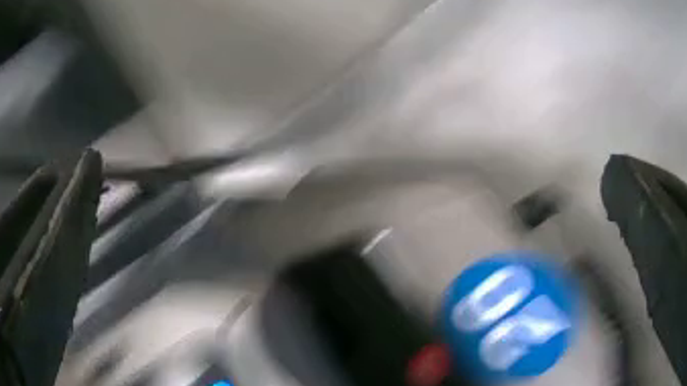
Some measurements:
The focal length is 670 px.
the surface at [635, 129] depth value: 76.9 cm
the surface at [224, 120] depth value: 87.8 cm
the surface at [482, 90] depth value: 85.1 cm
the surface at [521, 147] depth value: 80.6 cm
the surface at [289, 31] depth value: 82.3 cm
the surface at [519, 84] depth value: 83.7 cm
viewer distance to the surface at [521, 33]: 86.1 cm
true distance the surface at [482, 90] to the surface at [521, 147]: 9.5 cm
